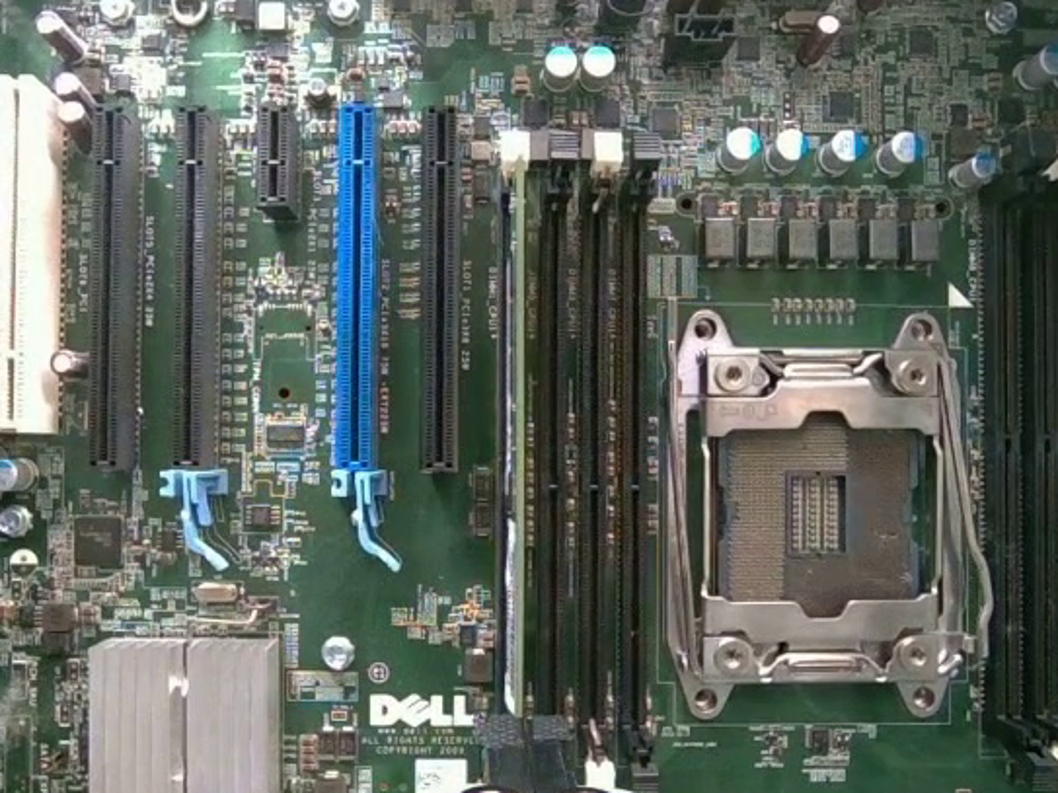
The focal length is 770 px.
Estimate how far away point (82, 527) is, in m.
0.20
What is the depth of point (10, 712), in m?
0.20
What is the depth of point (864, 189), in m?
0.20
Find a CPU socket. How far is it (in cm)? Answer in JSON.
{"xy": [813, 468], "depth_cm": 19.5}
